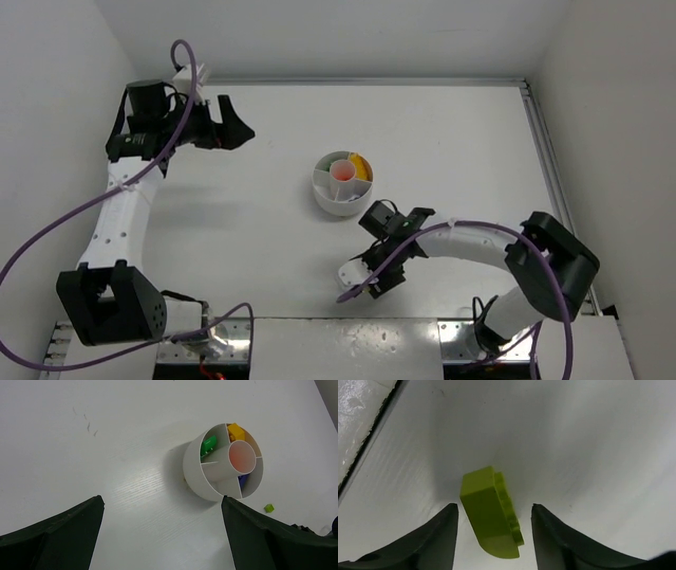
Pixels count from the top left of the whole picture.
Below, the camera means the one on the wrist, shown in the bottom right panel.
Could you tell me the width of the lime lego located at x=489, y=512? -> I'd estimate 0.025 m.
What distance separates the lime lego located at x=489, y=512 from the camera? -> I'd say 0.130 m.
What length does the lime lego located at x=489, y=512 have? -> It comes to about 0.052 m.
